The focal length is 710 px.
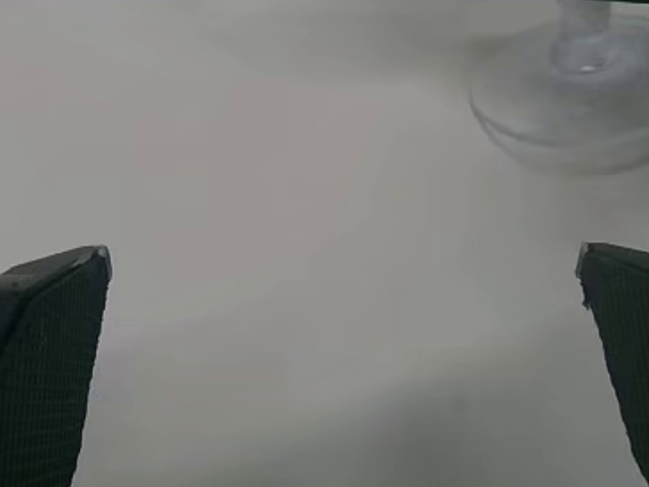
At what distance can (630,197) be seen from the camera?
20.2 centimetres

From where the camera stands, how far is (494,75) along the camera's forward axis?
0.230 m

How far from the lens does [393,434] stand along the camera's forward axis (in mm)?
151

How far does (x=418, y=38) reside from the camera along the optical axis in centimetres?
24.3

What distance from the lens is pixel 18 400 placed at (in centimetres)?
6.9

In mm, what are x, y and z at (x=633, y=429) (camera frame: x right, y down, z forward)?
(39, 24, 92)

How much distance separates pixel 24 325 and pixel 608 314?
0.246 ft

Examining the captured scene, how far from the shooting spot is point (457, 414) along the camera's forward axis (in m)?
0.153

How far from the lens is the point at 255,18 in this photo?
0.241 m

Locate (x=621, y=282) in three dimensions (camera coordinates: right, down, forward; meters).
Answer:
(0.039, 0.005, 0.095)

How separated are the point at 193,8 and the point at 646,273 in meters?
0.195

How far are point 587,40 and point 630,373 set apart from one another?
0.545 ft

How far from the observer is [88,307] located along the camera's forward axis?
0.309 feet

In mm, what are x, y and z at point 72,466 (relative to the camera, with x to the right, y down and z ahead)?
(-31, 27, 85)

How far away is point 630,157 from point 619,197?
0.66 inches

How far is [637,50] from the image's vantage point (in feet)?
0.793
